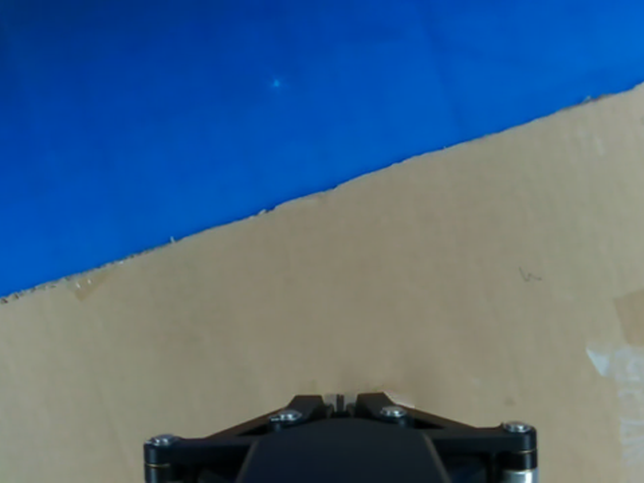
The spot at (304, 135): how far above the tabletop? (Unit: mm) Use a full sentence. Measured up from the tabletop, the spot at (304, 135) is at 0 mm.
